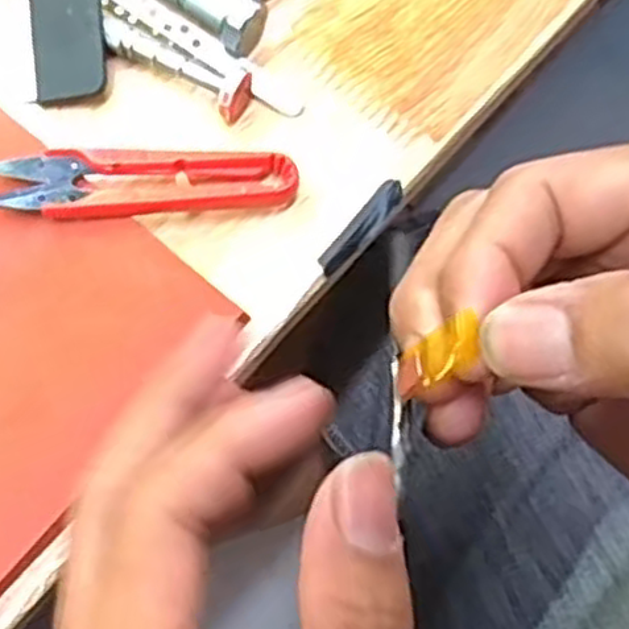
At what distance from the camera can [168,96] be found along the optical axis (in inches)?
12.14

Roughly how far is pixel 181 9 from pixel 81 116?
2.00 inches

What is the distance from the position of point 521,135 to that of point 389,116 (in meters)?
0.92

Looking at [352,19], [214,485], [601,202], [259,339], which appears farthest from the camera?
[352,19]

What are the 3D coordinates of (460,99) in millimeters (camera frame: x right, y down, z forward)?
(50, -74, 318)

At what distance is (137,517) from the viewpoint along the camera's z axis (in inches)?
6.36

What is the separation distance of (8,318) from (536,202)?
16.8cm

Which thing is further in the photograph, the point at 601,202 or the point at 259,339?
the point at 259,339

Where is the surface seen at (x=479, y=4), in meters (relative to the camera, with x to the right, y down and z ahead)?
(0.057, -0.110, 0.329)

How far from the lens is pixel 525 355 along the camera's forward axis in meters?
0.17

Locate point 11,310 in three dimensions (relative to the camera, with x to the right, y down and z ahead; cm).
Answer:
(-9.8, -0.1, 27.4)

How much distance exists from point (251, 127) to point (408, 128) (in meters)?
0.05

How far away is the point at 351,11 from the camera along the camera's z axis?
1.058 feet

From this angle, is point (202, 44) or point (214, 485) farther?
point (202, 44)

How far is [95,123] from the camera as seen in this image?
304mm

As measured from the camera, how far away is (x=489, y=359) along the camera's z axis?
17.8cm

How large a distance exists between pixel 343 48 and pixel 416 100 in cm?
3.2

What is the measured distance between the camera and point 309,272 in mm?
295

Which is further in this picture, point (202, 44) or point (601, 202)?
point (202, 44)

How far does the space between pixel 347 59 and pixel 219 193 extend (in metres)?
0.07

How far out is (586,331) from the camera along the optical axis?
16.7cm

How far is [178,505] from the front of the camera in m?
0.17

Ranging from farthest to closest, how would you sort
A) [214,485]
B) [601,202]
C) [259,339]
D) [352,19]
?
1. [352,19]
2. [259,339]
3. [601,202]
4. [214,485]
